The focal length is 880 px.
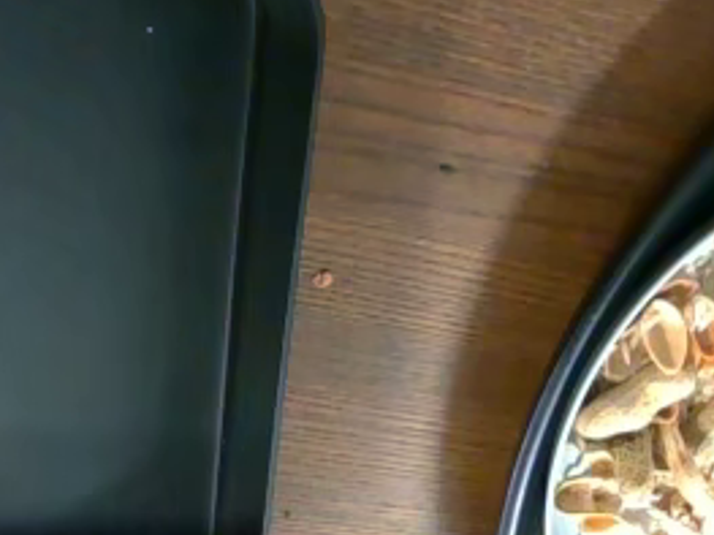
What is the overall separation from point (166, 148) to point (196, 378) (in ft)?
0.192

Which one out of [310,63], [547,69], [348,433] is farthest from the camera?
[348,433]

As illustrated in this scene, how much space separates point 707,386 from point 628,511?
0.043 m

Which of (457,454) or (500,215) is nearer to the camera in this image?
(500,215)

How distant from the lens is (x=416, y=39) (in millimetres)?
206

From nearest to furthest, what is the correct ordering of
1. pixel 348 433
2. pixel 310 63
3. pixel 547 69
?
pixel 310 63 < pixel 547 69 < pixel 348 433

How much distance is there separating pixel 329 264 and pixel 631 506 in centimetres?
10.6

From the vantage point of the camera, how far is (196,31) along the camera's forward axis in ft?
0.647

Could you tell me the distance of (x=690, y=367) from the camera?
0.216 meters

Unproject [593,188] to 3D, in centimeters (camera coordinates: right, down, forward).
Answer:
(6.1, -2.0, 22.5)

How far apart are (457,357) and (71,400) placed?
9.8 centimetres

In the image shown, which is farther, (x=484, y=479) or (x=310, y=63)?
(x=484, y=479)

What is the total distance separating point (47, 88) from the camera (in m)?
0.197

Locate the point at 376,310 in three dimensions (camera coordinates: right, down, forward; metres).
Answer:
(0.005, 0.011, 0.228)

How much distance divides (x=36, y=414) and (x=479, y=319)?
0.370ft

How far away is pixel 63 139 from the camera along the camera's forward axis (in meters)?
0.201

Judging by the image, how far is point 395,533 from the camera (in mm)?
253

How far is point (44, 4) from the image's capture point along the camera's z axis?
0.191 metres

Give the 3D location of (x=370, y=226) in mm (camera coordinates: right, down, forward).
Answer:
(4, -10, 220)

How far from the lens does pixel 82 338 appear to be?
0.711 feet

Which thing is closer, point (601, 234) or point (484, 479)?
point (601, 234)

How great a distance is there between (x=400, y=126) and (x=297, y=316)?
0.054 metres

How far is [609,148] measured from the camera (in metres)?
0.222
